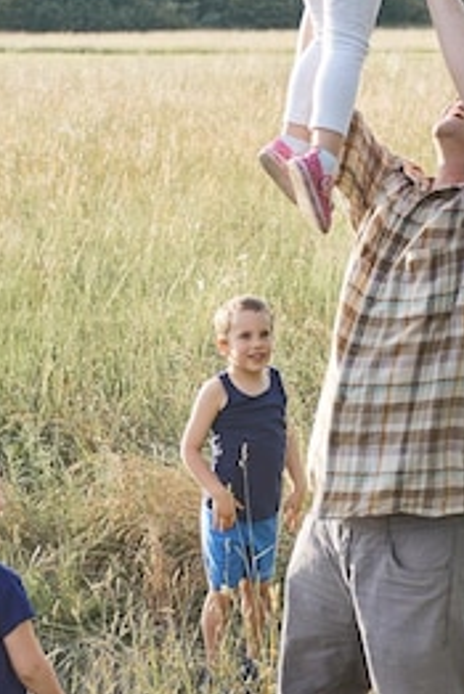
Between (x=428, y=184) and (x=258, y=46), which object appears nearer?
(x=428, y=184)

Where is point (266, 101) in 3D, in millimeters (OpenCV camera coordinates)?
(307, -2184, 15472)

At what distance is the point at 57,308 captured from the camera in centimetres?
760

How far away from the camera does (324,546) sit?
10.7 ft

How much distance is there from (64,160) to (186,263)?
2.59 m

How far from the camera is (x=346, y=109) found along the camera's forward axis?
3.48m

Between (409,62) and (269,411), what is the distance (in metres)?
16.5

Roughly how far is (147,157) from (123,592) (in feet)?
20.2

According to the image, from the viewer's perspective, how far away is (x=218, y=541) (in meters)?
4.73

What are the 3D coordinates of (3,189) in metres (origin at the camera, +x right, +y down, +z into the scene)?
(-1.32, -0.92, 10.13)

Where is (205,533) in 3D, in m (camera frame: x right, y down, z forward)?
(-0.07, 0.51, 4.78)

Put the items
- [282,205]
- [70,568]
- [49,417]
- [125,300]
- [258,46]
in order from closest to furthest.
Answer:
[70,568]
[49,417]
[125,300]
[282,205]
[258,46]

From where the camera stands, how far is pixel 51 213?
9.54m

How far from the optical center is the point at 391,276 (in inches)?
125

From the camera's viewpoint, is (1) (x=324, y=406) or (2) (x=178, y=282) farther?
(2) (x=178, y=282)

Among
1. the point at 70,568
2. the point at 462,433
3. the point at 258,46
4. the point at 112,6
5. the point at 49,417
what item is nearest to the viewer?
the point at 462,433

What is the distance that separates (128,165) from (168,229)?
83.5 inches

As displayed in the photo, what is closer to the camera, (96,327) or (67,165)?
(96,327)

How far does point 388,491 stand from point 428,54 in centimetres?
2178

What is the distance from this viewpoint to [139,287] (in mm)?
8058

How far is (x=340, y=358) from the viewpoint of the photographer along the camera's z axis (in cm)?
322

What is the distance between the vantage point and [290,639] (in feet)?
10.9

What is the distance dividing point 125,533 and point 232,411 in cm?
105
